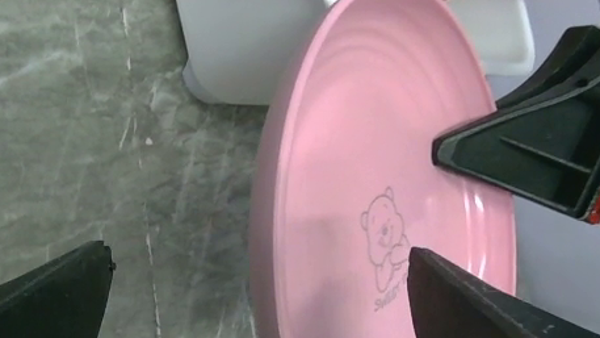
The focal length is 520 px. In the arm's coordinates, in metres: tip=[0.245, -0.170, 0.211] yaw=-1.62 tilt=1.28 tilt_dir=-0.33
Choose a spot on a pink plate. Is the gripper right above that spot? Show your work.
Pink plate: pixel (349, 192)
Where the gripper would land: (27, 297)
Gap right in the picture ≈ 0.051 m
Gap up in the picture ≈ 0.032 m
Picture right, in the arm's axes = (cos(yaw), sin(yaw)) = (cos(-1.62), sin(-1.62)) = (-0.049, -0.999)
Picture up, in the arm's axes = (-sin(yaw), cos(yaw)) = (0.999, -0.049)
Move = gap right × picture right + gap up × picture up = 0.051 × (-0.049, -0.999) + 0.032 × (0.999, -0.049) = (0.029, -0.053) m
Goal = tip + move = (0.245, -0.170) + (0.029, -0.053) = (0.274, -0.223) m
Length of the move = √(0.029² + (-0.053)²) = 0.060 m
Lined up (within 0.02 m)? 0.060 ≥ 0.02, so no
